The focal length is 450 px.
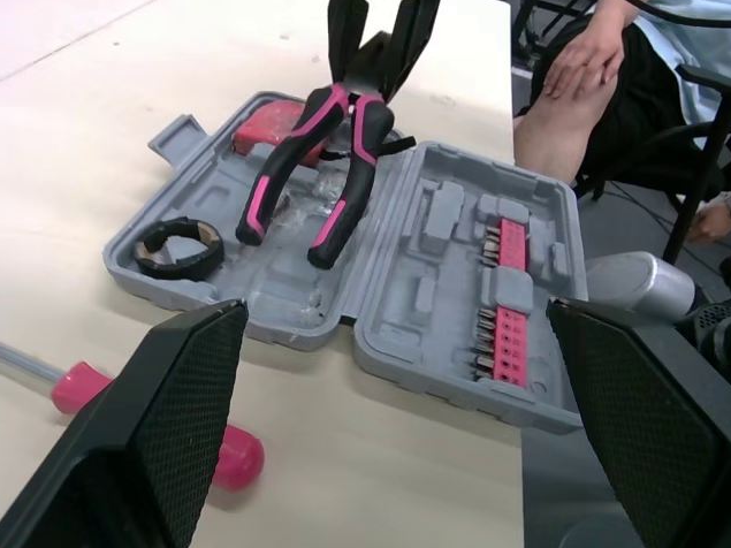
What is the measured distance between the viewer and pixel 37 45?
0.378 m

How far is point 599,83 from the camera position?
87.2cm

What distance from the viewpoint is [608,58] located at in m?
0.839

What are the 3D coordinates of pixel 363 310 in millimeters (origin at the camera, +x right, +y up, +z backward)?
(-2, -18, -222)

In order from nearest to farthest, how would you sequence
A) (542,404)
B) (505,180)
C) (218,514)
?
(218,514), (542,404), (505,180)

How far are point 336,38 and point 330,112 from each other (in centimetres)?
5.2

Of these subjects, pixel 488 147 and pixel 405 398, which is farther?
pixel 488 147

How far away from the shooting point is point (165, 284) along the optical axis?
0.696 ft

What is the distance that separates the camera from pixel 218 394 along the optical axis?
0.085 m

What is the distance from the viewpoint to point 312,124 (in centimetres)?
22.8

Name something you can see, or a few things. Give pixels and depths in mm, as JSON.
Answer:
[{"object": "black tape roll", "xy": [179, 246], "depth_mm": 237}]

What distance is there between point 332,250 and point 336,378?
61mm

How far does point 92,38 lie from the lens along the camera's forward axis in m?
0.401

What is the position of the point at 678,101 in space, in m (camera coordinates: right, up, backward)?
(0.731, 0.402, -1.058)

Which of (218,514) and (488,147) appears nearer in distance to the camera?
(218,514)

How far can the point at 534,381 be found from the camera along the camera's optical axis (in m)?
0.218

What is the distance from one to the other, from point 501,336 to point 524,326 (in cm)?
1.6

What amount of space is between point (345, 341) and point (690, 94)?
3.897 feet
